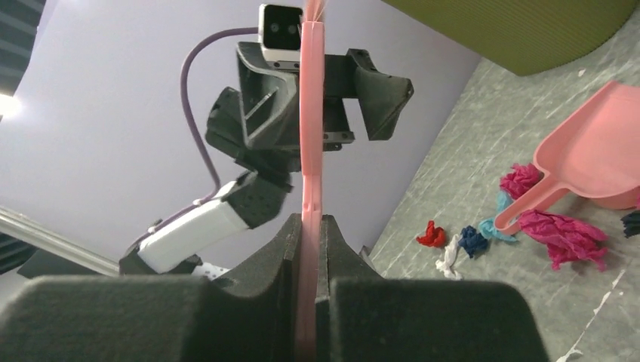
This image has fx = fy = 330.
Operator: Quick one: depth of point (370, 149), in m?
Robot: 0.788
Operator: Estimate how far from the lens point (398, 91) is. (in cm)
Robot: 25.5
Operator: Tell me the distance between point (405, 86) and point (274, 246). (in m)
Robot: 0.188
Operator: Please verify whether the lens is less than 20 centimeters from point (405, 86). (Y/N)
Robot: N
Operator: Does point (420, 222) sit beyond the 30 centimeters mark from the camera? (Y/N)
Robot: Y
